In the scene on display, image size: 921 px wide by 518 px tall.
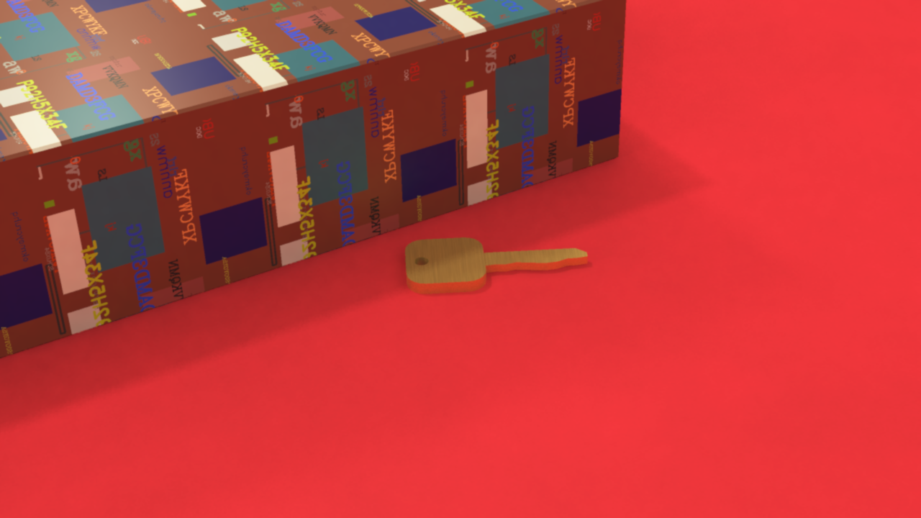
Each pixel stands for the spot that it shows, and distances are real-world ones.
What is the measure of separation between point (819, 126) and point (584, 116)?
0.086m

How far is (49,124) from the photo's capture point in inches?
14.29

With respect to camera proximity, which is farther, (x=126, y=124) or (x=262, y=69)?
(x=262, y=69)

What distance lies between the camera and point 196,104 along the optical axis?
371mm

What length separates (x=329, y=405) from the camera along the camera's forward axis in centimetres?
35.9

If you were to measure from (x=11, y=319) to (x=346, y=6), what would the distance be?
0.132m

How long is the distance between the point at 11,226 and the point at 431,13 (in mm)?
134

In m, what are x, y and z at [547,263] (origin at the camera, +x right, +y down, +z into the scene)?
(0.024, 0.001, 0.404)

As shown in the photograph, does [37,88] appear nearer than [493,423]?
No

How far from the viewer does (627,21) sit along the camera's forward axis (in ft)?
1.781

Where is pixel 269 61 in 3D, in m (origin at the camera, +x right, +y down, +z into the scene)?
(-0.052, -0.054, 0.391)

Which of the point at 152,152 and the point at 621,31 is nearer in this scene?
the point at 152,152

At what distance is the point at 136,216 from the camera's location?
377 millimetres

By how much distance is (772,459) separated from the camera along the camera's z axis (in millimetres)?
339

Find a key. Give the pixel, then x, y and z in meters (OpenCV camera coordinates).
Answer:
(473, 264), at (0.004, 0.002, 0.403)

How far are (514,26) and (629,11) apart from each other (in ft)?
0.496

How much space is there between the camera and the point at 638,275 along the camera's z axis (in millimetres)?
404

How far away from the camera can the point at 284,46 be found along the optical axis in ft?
1.307
